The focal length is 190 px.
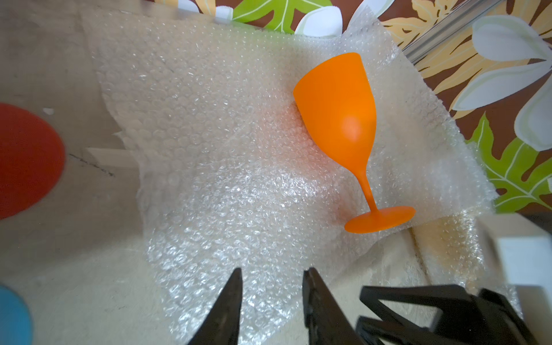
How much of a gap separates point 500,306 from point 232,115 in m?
0.272

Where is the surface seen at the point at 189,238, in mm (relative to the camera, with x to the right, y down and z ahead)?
(-71, 54, 163)

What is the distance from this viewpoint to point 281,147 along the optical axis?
23.1 cm

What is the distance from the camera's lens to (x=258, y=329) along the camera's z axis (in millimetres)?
171

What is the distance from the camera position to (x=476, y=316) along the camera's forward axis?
142 millimetres

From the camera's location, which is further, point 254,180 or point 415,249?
point 415,249

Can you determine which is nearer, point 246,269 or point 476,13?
point 246,269

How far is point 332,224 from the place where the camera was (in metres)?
0.240

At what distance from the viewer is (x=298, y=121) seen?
0.837 ft

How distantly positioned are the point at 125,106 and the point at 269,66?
0.555ft

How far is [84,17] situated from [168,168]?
142mm

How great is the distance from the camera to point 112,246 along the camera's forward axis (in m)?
0.139

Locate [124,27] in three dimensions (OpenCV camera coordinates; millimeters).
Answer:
(-140, -125, 180)

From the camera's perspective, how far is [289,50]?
28.3 cm

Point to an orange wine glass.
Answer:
(341, 111)

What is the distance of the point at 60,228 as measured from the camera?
128 mm

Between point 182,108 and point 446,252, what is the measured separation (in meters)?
0.370

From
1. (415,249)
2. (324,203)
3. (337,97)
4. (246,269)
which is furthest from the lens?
(415,249)
